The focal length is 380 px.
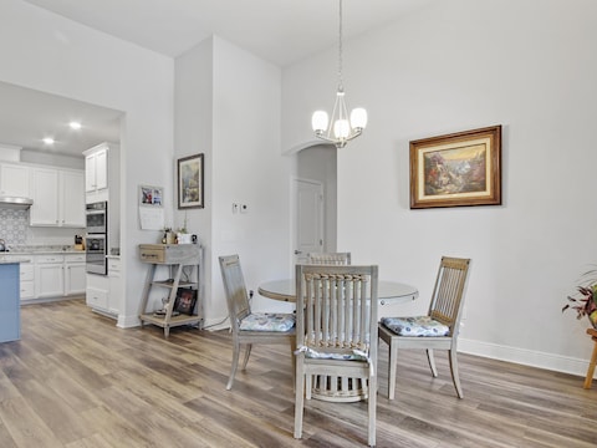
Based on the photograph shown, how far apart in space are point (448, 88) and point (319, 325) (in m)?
2.81

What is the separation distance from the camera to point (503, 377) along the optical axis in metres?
2.99

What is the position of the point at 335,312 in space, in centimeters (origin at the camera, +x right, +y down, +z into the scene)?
(20, 50, 214)

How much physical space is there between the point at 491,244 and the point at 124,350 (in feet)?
11.9

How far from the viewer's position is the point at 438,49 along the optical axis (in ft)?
12.5

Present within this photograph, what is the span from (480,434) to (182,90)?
480 centimetres

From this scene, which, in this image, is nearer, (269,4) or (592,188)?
(592,188)

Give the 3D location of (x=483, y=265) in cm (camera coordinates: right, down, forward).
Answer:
(169, 38, 352)

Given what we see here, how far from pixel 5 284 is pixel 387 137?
14.4 feet

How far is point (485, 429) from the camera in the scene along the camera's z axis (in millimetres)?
2191

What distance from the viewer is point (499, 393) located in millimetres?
2692

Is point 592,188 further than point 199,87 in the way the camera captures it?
No

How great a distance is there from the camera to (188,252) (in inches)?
175

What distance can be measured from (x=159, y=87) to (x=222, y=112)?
3.33 ft

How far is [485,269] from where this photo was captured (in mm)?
3511

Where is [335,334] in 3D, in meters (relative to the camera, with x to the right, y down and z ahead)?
(0.21, 0.62, 2.16)

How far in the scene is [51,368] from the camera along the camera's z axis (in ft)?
10.4

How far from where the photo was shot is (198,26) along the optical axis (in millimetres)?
4321

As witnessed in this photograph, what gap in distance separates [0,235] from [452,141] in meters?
7.47

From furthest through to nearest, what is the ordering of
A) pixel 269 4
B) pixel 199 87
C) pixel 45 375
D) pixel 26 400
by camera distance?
pixel 199 87 > pixel 269 4 > pixel 45 375 > pixel 26 400

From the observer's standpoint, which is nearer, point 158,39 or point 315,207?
point 158,39

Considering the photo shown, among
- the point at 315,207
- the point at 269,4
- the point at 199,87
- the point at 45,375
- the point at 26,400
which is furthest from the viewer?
the point at 315,207

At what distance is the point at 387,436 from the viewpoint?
2122 mm
